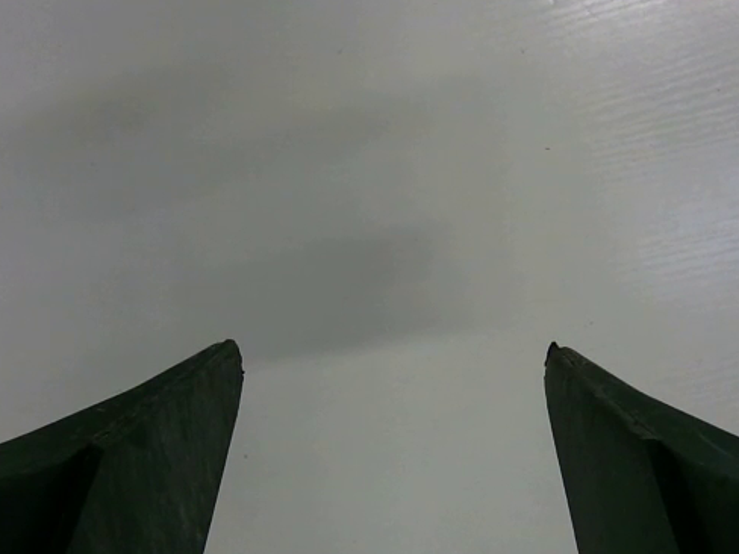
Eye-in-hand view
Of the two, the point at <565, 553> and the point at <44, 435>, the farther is the point at <565, 553>.
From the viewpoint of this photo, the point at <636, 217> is 8.6 inches away.
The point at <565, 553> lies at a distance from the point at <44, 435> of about 11.3 inches.
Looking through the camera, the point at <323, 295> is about 10.0 inches away.
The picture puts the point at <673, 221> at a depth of 8.5 inches.
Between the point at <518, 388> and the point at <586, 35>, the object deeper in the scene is the point at <518, 388>.
